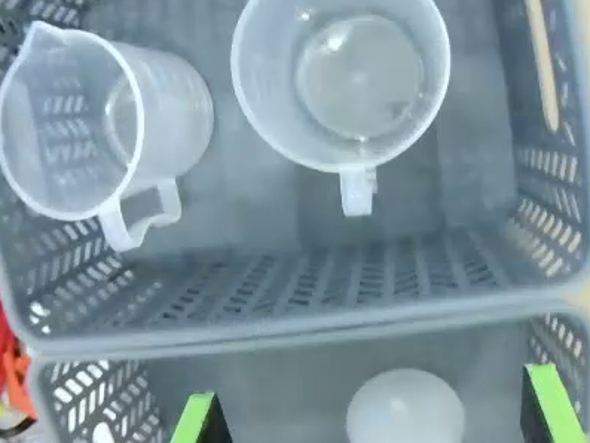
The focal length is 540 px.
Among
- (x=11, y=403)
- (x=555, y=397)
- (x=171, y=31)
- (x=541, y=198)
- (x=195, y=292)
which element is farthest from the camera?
(x=11, y=403)

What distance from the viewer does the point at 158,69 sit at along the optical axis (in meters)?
0.277

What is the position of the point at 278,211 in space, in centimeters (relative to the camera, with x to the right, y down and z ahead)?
(-1.1, -0.6, 35.8)

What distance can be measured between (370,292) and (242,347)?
66 millimetres

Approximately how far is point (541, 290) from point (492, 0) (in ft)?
0.631

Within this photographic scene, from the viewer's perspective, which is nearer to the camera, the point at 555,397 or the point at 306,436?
the point at 555,397

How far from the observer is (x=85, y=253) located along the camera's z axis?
0.342 m

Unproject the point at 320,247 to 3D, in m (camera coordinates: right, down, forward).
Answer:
(0.017, 0.017, 0.358)

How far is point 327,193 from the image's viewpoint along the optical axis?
13.81 inches

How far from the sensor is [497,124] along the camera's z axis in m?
0.322

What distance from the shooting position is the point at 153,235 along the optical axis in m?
0.377

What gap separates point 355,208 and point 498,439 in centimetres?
23.5

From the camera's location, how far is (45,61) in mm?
265

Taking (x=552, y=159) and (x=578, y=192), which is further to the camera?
(x=552, y=159)

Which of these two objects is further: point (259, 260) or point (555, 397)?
point (259, 260)

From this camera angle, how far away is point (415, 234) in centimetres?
34.6

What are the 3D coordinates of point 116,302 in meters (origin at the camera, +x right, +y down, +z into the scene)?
(-0.110, 0.049, 0.317)

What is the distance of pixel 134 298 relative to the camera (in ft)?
1.058

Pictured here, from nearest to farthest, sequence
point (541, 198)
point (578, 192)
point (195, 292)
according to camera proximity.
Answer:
point (578, 192), point (541, 198), point (195, 292)

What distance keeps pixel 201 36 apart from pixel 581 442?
1.066ft

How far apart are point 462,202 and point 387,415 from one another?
0.145m

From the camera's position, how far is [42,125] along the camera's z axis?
0.965 ft

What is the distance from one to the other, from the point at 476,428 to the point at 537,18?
0.285 m
